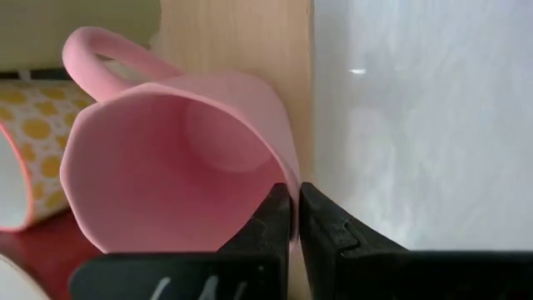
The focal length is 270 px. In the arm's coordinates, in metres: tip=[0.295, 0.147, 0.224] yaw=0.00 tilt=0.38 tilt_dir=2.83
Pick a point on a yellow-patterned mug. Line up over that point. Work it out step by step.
Yellow-patterned mug: pixel (42, 104)
Spot straight below the gripper: (347, 126)
Offset right in the picture ~ -0.148 m
Offset up in the picture ~ 0.036 m
Picture right, in the arm's axes = (cos(yaw), sin(yaw)) = (cos(0.00), sin(0.00)) = (1.000, 0.000)
Picture up, in the arm's axes = (-sin(yaw), cos(yaw)) = (0.000, 1.000)
Move = offset right * picture right + offset up * picture up = -0.148 * (1.000, 0.000) + 0.036 * (0.000, 1.000) = (-0.148, 0.036) m
Goal = tip + move = (0.295, 0.147) + (-0.148, 0.036) = (0.147, 0.183) m
Length of the move = sqrt((-0.148)**2 + 0.036**2) = 0.152 m
Lined up to begin with (within 0.02 m)? 0.152 >= 0.02, so no
